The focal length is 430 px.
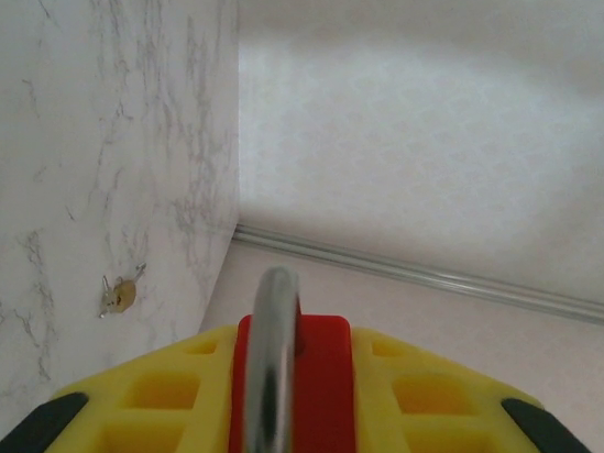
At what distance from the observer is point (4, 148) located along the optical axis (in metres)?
0.215

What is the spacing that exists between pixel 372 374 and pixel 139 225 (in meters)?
0.380

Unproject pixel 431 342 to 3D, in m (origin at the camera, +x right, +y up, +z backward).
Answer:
(0.267, -0.239, -0.899)

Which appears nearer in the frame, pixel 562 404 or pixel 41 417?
pixel 41 417

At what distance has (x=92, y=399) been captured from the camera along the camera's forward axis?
6.3 centimetres

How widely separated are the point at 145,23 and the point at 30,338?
0.805 feet

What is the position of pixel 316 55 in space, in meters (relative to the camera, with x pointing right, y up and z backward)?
(0.020, 0.244, -0.608)

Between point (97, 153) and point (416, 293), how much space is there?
2.598 feet

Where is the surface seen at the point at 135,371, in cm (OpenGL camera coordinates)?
(-2.8, -2.4, -7.2)

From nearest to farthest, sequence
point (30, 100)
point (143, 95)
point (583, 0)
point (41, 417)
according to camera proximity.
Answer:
point (41, 417), point (30, 100), point (143, 95), point (583, 0)

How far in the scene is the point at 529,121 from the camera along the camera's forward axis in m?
0.619

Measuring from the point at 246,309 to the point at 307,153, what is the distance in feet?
1.146

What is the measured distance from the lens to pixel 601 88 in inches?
22.07

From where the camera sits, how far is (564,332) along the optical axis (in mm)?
945

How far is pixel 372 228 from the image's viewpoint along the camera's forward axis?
89.1cm

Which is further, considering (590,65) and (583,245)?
(583,245)

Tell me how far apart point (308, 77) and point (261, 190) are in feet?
0.960

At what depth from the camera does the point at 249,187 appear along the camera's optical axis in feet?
2.858

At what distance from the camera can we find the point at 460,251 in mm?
892

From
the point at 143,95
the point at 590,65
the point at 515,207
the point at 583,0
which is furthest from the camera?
the point at 515,207

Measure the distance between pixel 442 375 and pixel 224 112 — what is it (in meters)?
0.607

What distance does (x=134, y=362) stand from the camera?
75mm

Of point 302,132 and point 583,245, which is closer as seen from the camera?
point 302,132
